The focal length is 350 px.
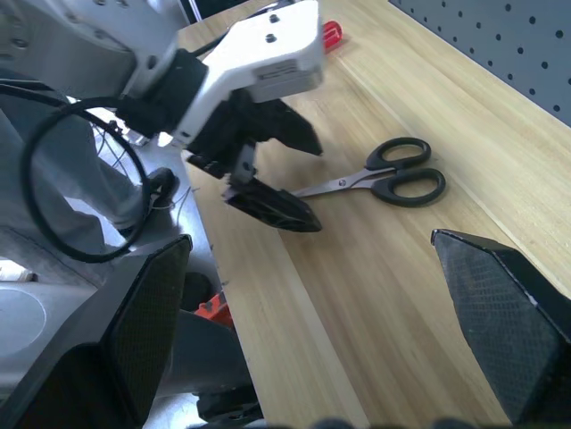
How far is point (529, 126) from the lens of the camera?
0.900ft

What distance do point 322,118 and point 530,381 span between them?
0.29m

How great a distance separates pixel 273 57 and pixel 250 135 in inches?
2.23

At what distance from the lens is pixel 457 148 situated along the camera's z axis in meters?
0.28

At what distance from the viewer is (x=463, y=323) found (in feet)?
0.29

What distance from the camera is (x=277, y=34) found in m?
0.18

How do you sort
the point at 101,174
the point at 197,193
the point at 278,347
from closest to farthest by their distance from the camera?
the point at 278,347
the point at 197,193
the point at 101,174

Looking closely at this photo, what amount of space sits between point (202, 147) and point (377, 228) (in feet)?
0.44

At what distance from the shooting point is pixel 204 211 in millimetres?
300

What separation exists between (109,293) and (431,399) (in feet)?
0.62

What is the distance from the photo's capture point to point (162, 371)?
8.1cm

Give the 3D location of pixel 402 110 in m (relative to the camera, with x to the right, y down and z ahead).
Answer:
(0.110, -0.093, 0.313)

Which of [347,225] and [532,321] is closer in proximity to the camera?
[532,321]

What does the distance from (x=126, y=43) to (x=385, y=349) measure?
21.8 centimetres

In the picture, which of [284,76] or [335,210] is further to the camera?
[335,210]

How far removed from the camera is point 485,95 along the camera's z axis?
0.30 meters

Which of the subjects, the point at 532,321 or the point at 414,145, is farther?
the point at 414,145

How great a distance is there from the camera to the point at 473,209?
0.25m

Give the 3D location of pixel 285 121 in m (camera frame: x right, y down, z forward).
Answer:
(0.004, -0.069, 0.265)

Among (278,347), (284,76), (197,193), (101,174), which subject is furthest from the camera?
(101,174)

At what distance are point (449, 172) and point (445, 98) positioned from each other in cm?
8.3

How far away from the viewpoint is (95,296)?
0.07 meters

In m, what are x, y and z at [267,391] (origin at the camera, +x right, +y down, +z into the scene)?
(-0.008, 0.107, 0.211)
